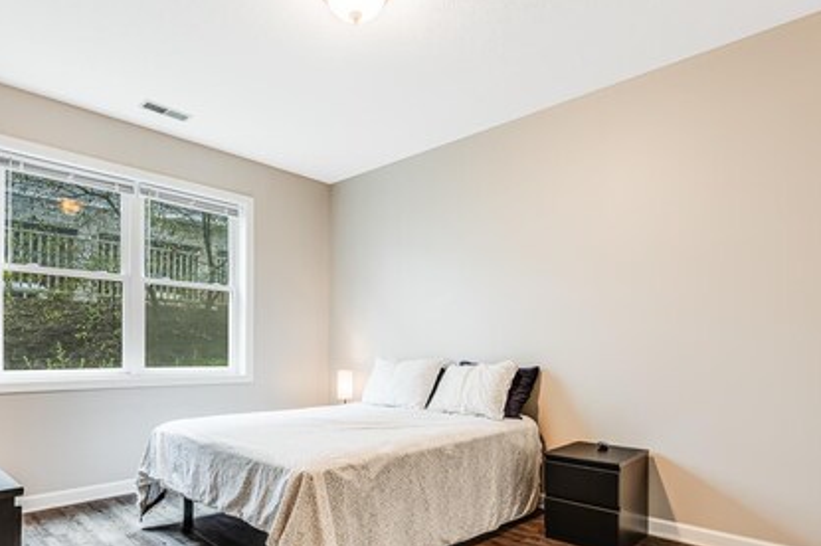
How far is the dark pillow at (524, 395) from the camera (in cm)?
359.0
